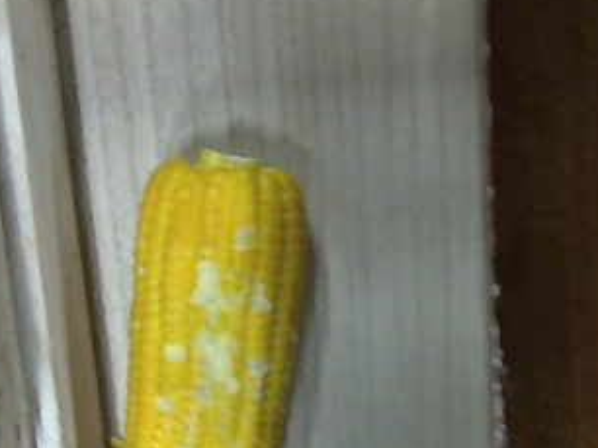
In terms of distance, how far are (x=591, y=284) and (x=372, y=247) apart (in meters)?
0.103

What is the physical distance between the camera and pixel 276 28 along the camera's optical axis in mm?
302

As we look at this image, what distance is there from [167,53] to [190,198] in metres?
0.058

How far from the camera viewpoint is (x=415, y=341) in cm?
31.4

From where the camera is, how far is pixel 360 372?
318mm

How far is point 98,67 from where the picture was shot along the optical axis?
1.002 ft

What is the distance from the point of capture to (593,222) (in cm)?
21.5

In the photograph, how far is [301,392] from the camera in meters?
0.322

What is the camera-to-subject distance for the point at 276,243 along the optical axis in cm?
27.4

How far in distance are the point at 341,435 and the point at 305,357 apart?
0.032m

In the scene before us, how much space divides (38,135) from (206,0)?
0.069 m

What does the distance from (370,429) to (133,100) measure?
0.459 ft

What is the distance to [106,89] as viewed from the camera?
0.306 meters

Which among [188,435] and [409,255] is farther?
[409,255]

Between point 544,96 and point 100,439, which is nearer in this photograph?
point 544,96

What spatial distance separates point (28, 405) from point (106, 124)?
0.094 meters

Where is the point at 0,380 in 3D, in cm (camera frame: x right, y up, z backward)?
(-8.3, -4.4, -26.0)

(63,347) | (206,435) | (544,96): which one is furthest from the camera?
(63,347)

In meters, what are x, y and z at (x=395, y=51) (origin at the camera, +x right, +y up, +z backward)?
(0.032, 0.057, -0.300)

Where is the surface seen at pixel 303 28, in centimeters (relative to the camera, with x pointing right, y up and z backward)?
(0.2, 6.4, -30.1)

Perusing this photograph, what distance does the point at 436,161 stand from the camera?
0.990 feet

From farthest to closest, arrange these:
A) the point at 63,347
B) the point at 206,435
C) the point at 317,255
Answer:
the point at 317,255
the point at 63,347
the point at 206,435

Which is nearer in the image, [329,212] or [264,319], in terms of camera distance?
[264,319]
